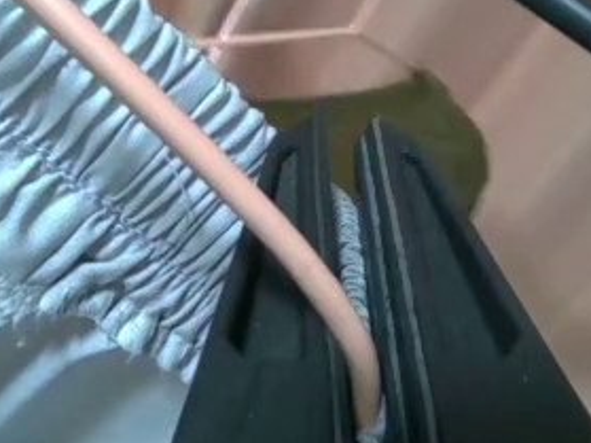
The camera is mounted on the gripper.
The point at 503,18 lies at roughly 20.1 inches from the camera.
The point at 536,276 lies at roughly 23.0 inches from the camera.
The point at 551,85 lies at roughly 20.2 inches from the camera.
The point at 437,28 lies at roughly 21.1 inches from the camera.
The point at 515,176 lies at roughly 21.9 inches from the camera.
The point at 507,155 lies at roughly 21.8 inches from the camera.
